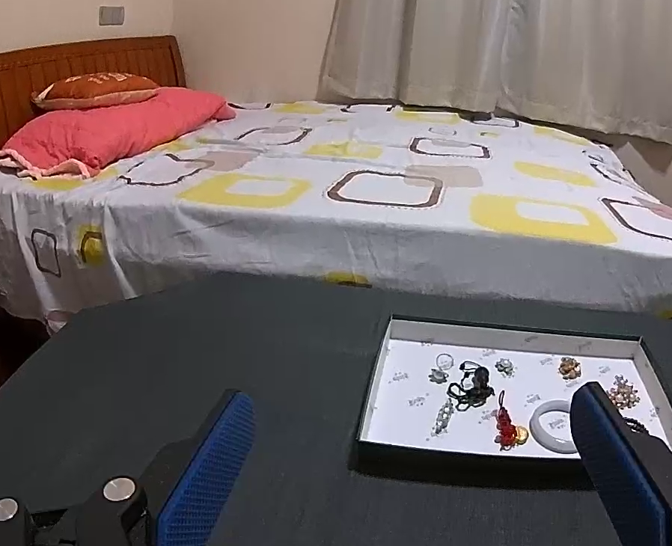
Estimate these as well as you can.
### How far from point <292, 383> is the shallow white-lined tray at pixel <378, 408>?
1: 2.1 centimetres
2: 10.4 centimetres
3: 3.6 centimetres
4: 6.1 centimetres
2: 10.4 centimetres

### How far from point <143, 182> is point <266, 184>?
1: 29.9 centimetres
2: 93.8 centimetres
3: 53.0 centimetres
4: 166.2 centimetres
1: 29.9 centimetres

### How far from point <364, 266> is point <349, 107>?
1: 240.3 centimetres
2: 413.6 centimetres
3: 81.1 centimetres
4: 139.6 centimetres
4: 139.6 centimetres

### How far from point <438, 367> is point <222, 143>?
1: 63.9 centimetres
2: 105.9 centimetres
2: 105.9 centimetres

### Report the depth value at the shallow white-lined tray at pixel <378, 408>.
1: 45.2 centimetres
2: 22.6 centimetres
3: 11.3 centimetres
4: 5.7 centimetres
1: 45.2 centimetres

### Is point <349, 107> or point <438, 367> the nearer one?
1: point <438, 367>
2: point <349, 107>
1: point <438, 367>

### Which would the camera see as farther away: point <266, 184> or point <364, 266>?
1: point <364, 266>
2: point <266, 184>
2: point <266, 184>

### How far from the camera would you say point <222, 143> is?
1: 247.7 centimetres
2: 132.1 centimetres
2: 132.1 centimetres

